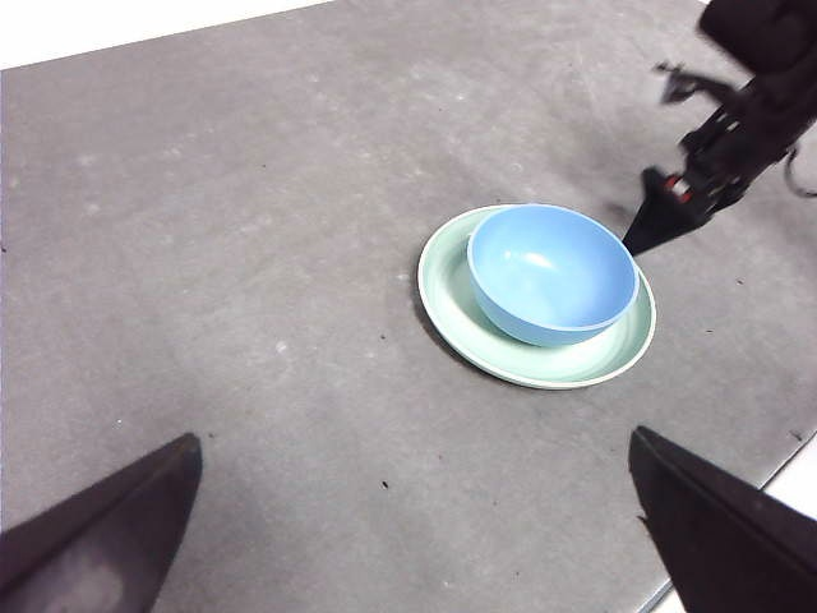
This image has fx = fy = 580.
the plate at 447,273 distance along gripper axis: 37.9cm.
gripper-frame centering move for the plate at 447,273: Right: 2.4cm / down: 7.9cm.
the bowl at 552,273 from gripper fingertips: 41.6cm.
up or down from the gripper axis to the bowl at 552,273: Down.
